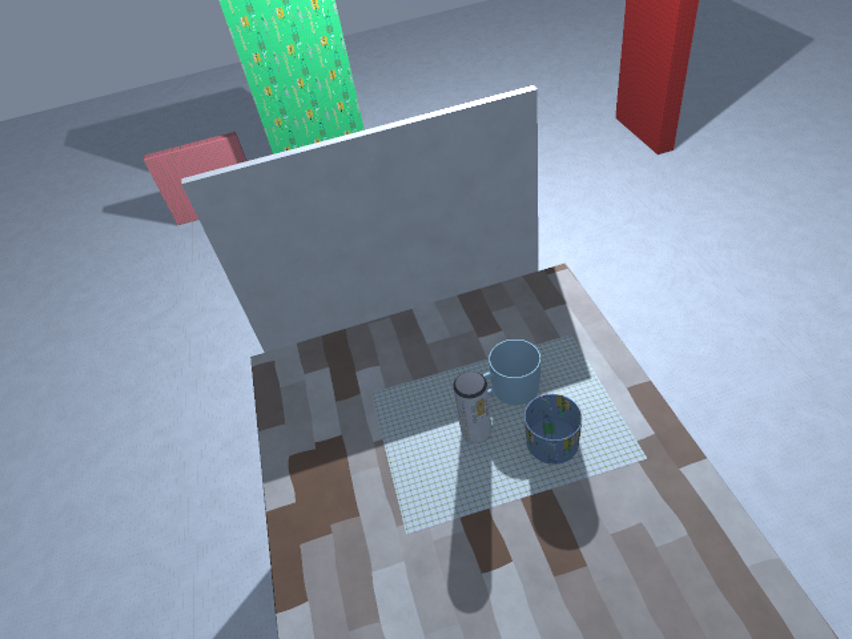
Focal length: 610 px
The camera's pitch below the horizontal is 45°.
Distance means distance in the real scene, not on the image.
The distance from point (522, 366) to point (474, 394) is 21.1 cm.
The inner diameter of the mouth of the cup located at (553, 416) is 8.6 cm.
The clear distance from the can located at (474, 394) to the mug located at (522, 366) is 2.8 cm.
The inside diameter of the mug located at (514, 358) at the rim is 8.4 cm.
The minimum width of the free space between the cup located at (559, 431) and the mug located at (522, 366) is 4.1 cm.
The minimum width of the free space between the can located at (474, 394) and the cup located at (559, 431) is 5.7 cm.
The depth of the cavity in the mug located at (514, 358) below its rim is 7.6 cm.
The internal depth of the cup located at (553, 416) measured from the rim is 6.6 cm.
